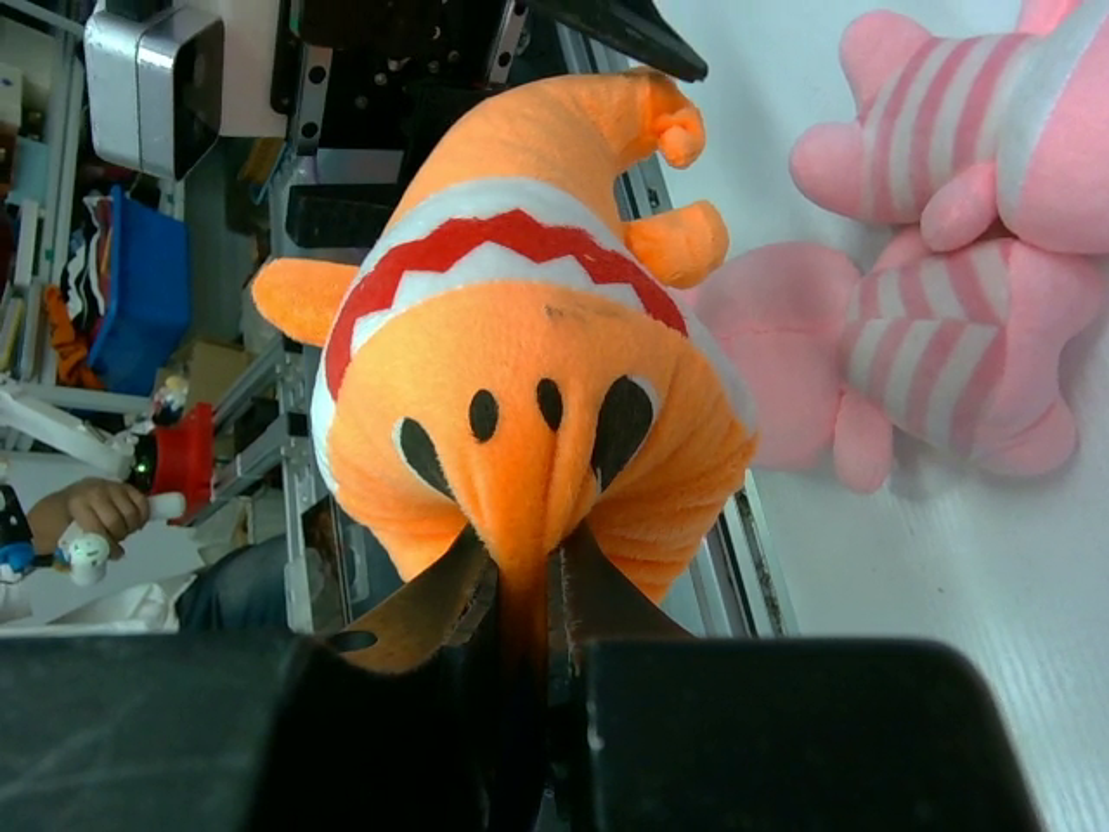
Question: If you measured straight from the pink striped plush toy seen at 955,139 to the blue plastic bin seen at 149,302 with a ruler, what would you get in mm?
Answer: 2922 millimetres

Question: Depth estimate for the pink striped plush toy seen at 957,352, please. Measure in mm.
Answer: 263 millimetres

